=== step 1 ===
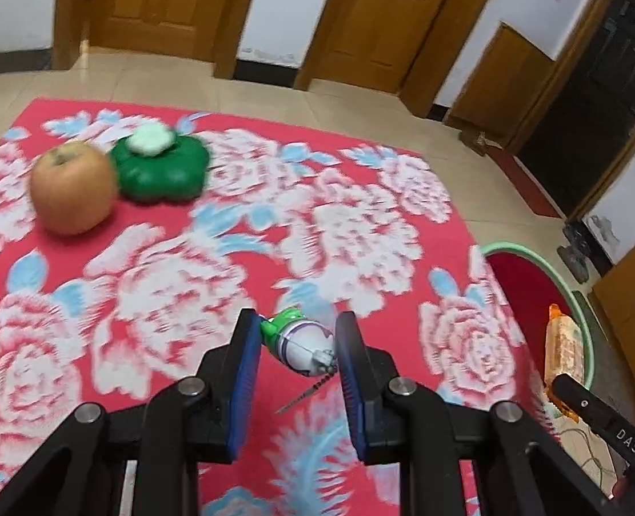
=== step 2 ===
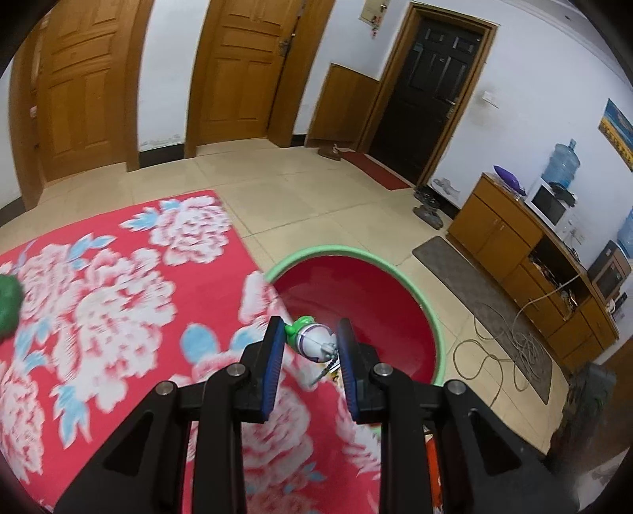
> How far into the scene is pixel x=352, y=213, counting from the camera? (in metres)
Around 1.509 m.
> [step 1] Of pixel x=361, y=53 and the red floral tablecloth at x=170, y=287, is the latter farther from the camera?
Nope.
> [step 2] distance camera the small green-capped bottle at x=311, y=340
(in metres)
Around 0.114 m.
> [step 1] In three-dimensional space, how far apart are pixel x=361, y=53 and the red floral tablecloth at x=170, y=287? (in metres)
Around 2.207 m.
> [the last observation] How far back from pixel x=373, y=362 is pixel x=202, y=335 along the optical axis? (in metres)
Around 0.109 m.
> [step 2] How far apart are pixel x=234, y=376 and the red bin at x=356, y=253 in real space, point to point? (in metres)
Around 0.281 m.
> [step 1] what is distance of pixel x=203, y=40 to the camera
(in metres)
Around 1.566 m.
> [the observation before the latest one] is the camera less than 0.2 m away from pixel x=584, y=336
Nope.
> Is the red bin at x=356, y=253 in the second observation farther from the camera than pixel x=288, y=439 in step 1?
Yep.
